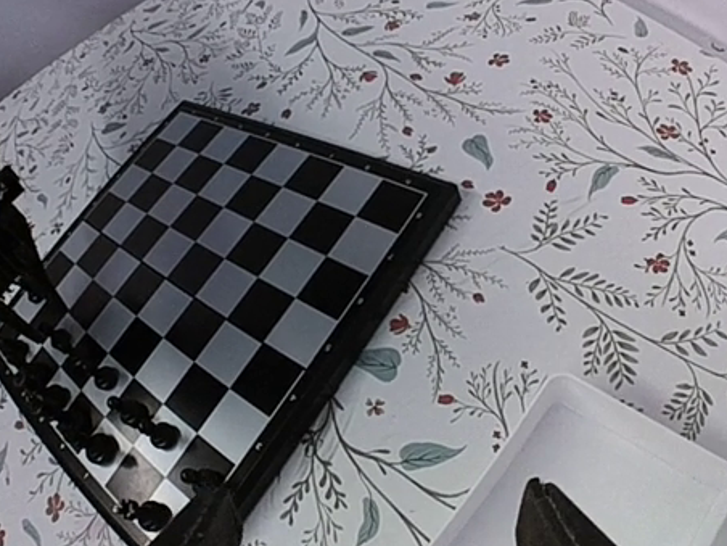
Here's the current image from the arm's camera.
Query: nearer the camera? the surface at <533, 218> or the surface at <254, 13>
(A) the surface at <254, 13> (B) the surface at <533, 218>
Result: B
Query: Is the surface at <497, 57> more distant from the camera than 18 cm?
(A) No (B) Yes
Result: B
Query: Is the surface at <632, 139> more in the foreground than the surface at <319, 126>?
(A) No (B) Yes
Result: B
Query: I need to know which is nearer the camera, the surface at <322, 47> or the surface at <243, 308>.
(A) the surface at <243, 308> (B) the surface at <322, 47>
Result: A
